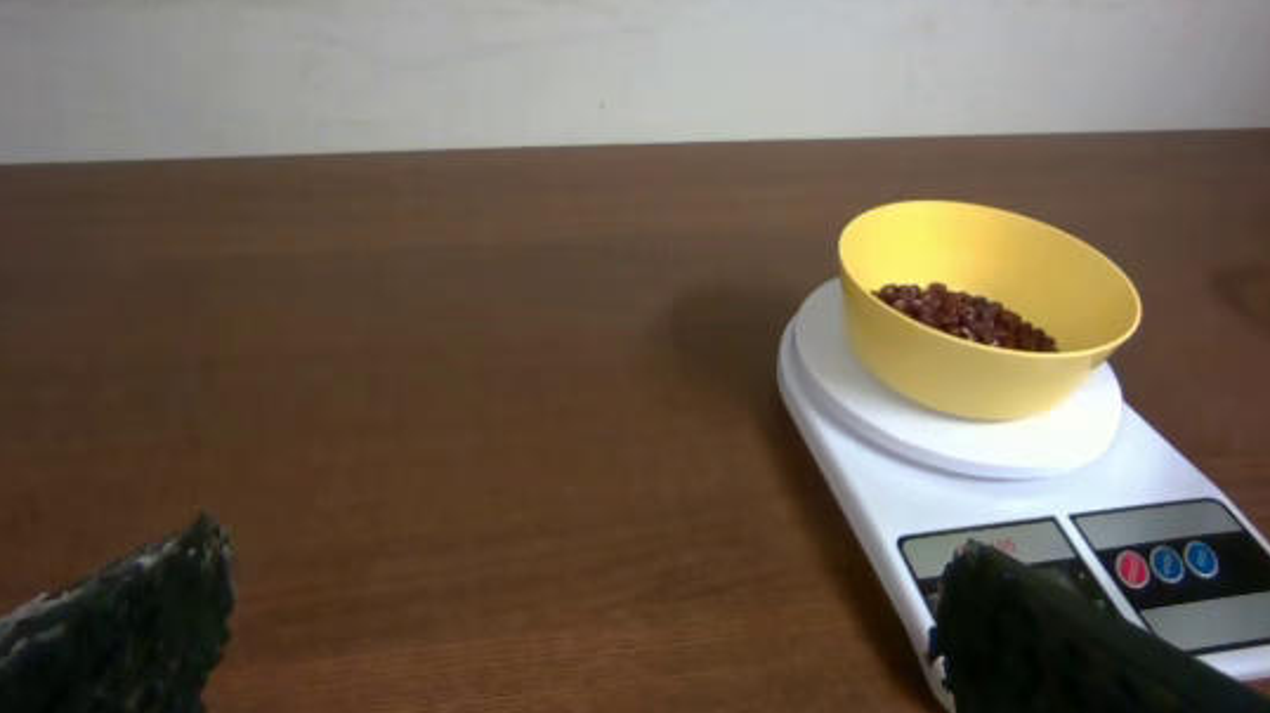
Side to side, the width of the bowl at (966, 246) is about 11.4 cm.
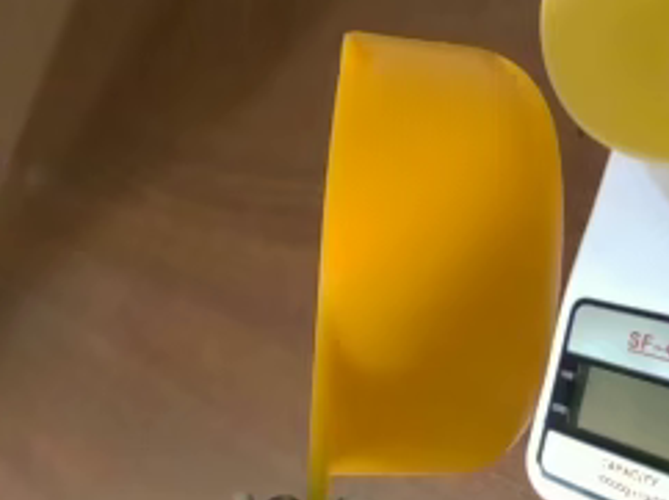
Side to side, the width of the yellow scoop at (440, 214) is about 2.7 cm.
